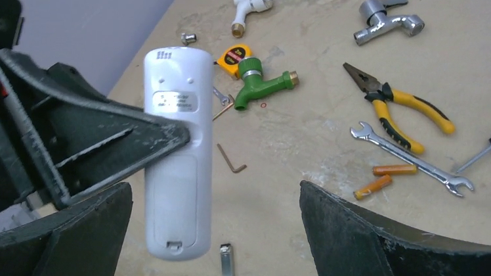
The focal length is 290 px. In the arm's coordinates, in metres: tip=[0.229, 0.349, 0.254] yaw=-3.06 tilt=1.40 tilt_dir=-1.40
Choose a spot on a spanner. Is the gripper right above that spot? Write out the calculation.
Spanner: pixel (451, 181)
Spot straight below the gripper: (309, 260)
Offset right in the picture ≈ 0.159 m
Offset up in the picture ≈ 0.064 m
Picture right, in the arm's axes = (cos(yaw), sin(yaw)) = (cos(-3.06), sin(-3.06)) = (-0.997, -0.082)
Picture up, in the arm's axes = (-sin(yaw), cos(yaw)) = (0.082, -0.997)
Move = offset right * picture right + offset up * picture up = 0.159 * (-0.997, -0.082) + 0.064 * (0.082, -0.997) = (-0.153, -0.077) m
New position = tip + move = (0.229, 0.349) + (-0.153, -0.077) = (0.076, 0.272) m
Length of the move = sqrt((-0.153)^2 + (-0.077)^2) = 0.171 m
Lined up (within 0.02 m)? 0.171 >= 0.02, so no
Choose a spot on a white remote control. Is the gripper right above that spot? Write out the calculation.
White remote control: pixel (178, 68)
Spot straight below the gripper: (309, 260)
Offset right in the picture ≈ -0.015 m
Offset up in the picture ≈ 0.076 m
Picture right, in the arm's axes = (cos(yaw), sin(yaw)) = (cos(-3.06), sin(-3.06)) = (-0.997, -0.082)
Picture up, in the arm's axes = (-sin(yaw), cos(yaw)) = (0.082, -0.997)
Move = offset right * picture right + offset up * picture up = -0.015 * (-0.997, -0.082) + 0.076 * (0.082, -0.997) = (0.021, -0.075) m
New position = tip + move = (0.229, 0.349) + (0.021, -0.075) = (0.250, 0.274) m
Length of the move = sqrt(0.021^2 + (-0.075)^2) = 0.078 m
Lined up (within 0.02 m)? 0.078 >= 0.02, so no
